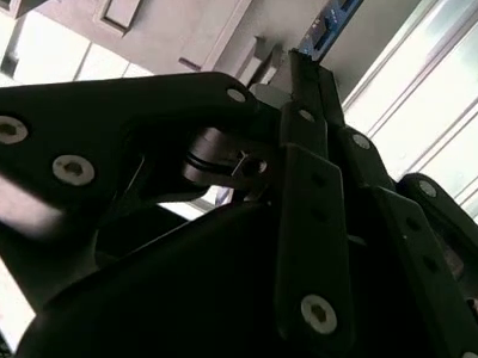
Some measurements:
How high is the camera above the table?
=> approx. 9.2 inches
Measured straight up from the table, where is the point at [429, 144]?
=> approx. 0.0 inches
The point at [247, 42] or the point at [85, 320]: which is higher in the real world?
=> the point at [85, 320]
